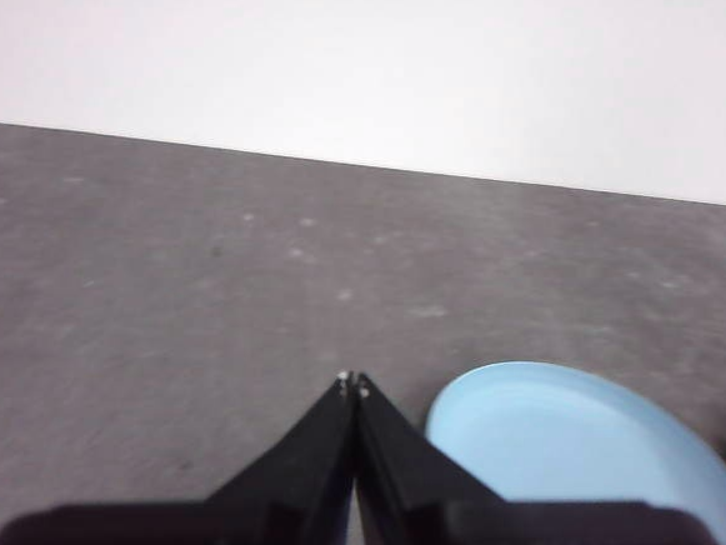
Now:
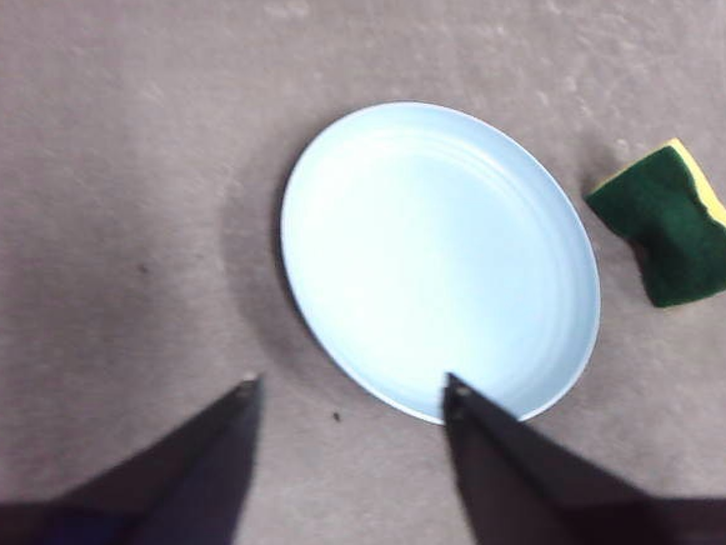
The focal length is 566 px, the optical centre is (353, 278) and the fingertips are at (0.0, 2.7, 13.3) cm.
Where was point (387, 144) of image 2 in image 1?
[515, 394]
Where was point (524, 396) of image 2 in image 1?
out of view
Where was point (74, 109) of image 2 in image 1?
[273, 364]
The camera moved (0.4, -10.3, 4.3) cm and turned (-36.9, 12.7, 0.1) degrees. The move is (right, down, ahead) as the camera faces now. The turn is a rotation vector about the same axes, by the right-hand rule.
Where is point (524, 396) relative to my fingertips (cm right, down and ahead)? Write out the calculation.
Match in image 1: out of view, so can't triangulate
Estimated depth ≈ 30.9 cm
Right of the camera = (x − centre x) × depth / focal length = (524 − 353) × 30.9 / 566 = 9.3 cm
Down from the camera = (y − centre y) × depth / focal length = (396 − 278) × 30.9 / 566 = 6.4 cm
Offset = (right, down, depth) − fingertips = (9.3, 6.4, 30.9) − (0.0, 2.7, 13.3) = (9.3, 3.7, 17.6) cm
Between the fingers? no
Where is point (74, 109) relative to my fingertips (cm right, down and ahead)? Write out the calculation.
Match in image 1: (273, 364)
Lens distortion: small
With the camera's turn undone = (273, 364) rotated by (36.9, -12.7, -0.1) degrees = (114, -35)
Parallax in y = -35 − 109 = -144 px
Pixels from centre = -35 − 278 = -313 px
Depth = (focal length × move down − pixels from centre × move ahead) / parallax = (566 × (-10.3) − (-313) × 4.3) / (-144) = (-5829.8 − (-1345.9)) / (-144) = -4483.9 / (-144) = 31.1 cm
Right of the camera ≈ -15.2 cm
Down from the camera ≈ -9.2 cm
Offset = (right, down, depth) − fingertips = (-15.2, -9.2, 31.1) − (0.0, 2.7, 13.3) = (-15.2, -11.9, 17.8) cm
Between the fingers? no
